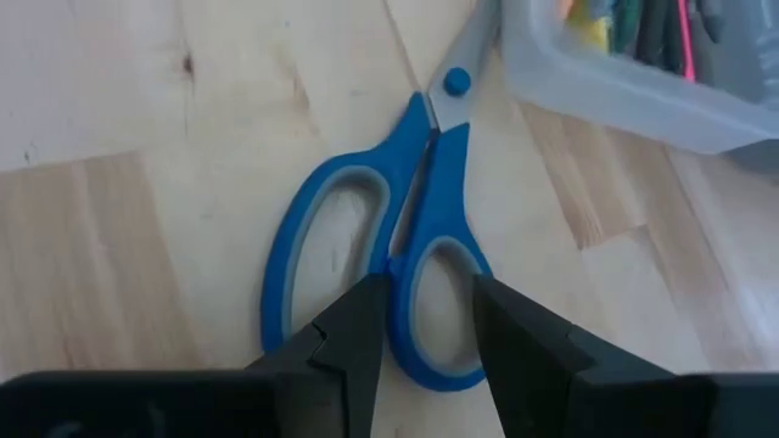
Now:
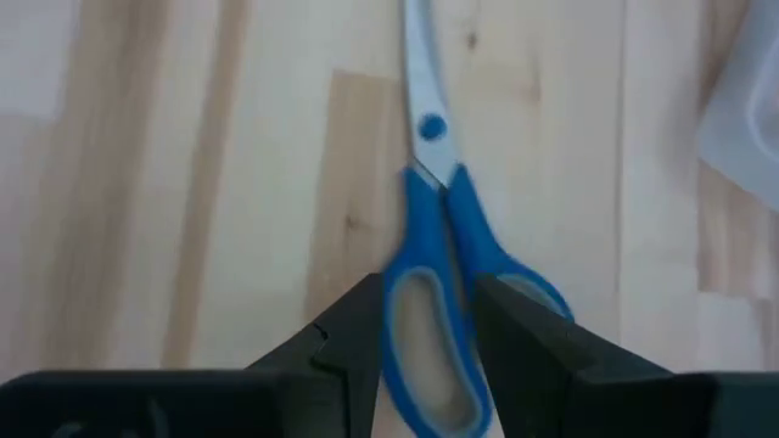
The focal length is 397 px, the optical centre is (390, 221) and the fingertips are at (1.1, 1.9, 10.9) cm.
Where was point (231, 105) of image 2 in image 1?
out of view
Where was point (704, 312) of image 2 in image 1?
[593, 267]
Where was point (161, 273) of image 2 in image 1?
out of view
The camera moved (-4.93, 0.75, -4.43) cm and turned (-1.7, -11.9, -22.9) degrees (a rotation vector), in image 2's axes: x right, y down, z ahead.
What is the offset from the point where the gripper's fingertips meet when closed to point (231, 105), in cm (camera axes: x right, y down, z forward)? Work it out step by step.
Same point in image 1: out of view, so can't triangulate
Estimated depth ≈ 14.3 cm
Right of the camera = (x - centre x) * depth / focal length = (231 - 390) * 14.3 / 397 = -5.7 cm
Down from the camera = (y - centre y) * depth / focal length = (105 - 221) * 14.3 / 397 = -4.2 cm
From the fingertips = (right, down, depth) - fingertips = (-5.7, -4.2, 14.3) - (1.1, 1.9, 10.9) = (-6.8, -6.1, 3.4) cm
Between the fingers? no
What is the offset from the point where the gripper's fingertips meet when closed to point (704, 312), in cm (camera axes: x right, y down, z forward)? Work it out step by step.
Same point in image 1: (593, 267)
Lens distortion: small
Without the rotation = (593, 267) rotated by (1.7, 11.9, 22.9) degrees = (669, 363)
Shift in y = 363 - 312 = 51 px
Pixels from centre = 363 - 221 = 142 px
Depth = (focal length * move down - pixels from centre * move ahead) / shift = (397 * 0.75 - 142 * (-4.43)) / 51 = (297.75 - (-629.06)) / 51 = 926.81 / 51 = 18.2 cm
Right of the camera ≈ 14.6 cm
Down from the camera ≈ 4.2 cm
From the fingertips = (right, down, depth) - fingertips = (14.6, 4.2, 18.2) - (1.1, 1.9, 10.9) = (13.5, 2.3, 7.3) cm
Between the fingers? no
